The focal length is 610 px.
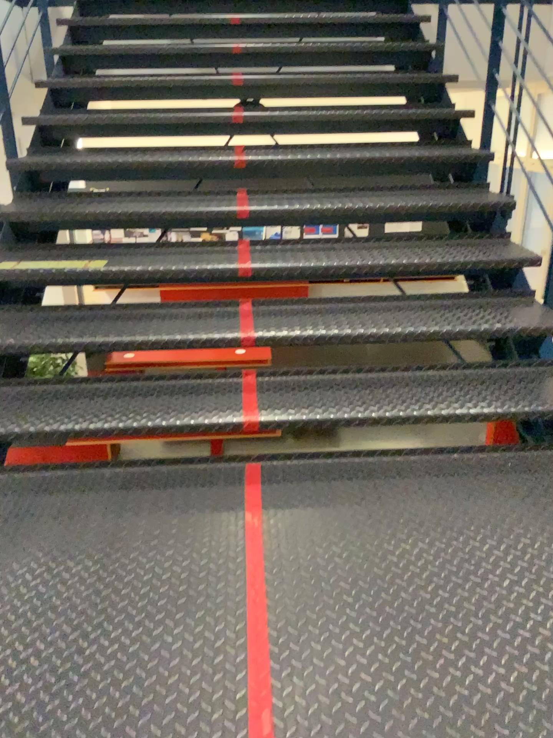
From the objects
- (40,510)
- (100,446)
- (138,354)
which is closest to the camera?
(40,510)

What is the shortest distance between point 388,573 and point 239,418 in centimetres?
67

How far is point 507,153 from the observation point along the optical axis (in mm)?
2867

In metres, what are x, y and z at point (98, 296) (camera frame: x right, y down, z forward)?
(-0.69, -0.25, 2.38)

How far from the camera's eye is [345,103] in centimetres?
311

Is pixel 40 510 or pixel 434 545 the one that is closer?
pixel 434 545

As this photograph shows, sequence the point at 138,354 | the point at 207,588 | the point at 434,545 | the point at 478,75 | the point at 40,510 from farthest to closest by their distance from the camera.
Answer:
the point at 478,75
the point at 138,354
the point at 40,510
the point at 434,545
the point at 207,588

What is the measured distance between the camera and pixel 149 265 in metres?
2.40

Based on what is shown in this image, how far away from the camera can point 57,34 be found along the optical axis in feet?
11.3

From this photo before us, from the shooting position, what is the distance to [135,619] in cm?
135

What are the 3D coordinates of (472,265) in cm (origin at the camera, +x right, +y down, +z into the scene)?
(77, -38, 241)

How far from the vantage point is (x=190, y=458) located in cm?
196

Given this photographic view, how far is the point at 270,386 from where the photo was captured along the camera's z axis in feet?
6.74

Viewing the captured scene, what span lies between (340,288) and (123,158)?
1.32m

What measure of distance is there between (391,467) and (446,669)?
0.76 m

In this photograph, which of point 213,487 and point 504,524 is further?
point 213,487

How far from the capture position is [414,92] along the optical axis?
10.3 feet

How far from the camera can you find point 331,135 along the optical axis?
2.97 m

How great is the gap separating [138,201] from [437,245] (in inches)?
50.7

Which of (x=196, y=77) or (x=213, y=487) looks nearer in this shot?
(x=213, y=487)

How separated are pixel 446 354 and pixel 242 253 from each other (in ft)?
2.83

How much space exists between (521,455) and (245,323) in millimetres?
1029

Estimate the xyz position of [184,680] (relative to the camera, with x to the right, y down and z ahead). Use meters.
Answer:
(-0.18, 0.63, 1.21)
